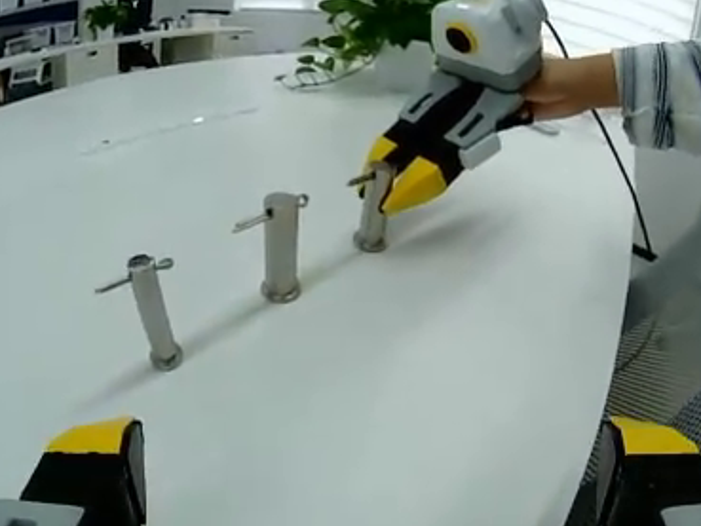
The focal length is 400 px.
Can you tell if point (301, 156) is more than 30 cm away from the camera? yes
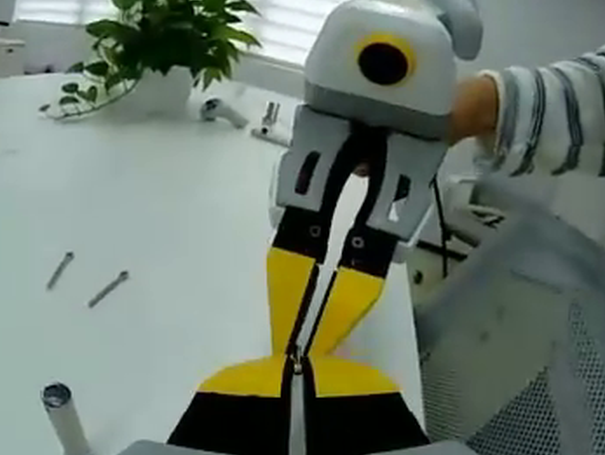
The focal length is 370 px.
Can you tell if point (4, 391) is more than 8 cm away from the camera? yes
